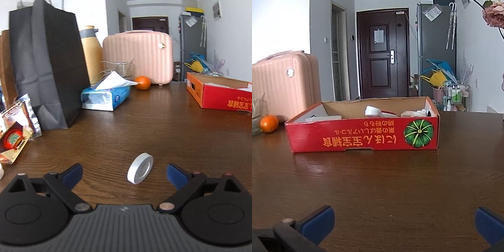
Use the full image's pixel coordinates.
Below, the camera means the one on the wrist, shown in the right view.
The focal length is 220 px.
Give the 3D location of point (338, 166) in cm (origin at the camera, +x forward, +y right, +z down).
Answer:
(39.1, -7.5, 7.3)

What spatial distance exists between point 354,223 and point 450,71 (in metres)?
2.582

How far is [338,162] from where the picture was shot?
0.409 m

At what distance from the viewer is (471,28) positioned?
6.388ft

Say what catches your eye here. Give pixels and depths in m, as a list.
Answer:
- red box [363, 136]: 0.435 m

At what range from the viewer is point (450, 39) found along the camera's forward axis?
284.6 centimetres

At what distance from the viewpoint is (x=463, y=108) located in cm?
210.9

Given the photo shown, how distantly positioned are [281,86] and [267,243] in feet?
2.252

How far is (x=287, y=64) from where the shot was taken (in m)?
0.646

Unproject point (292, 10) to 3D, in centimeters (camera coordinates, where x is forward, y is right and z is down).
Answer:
(262.6, -125.4, -167.7)

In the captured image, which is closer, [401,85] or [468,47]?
[468,47]

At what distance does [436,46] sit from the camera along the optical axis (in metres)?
2.939

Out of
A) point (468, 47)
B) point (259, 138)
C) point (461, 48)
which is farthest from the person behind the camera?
point (461, 48)

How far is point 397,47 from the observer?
4.662m

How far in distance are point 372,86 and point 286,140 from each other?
4.570 metres

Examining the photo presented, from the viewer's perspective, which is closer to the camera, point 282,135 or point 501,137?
point 501,137

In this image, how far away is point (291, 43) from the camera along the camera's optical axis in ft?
9.106

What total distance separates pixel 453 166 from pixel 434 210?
0.125 metres
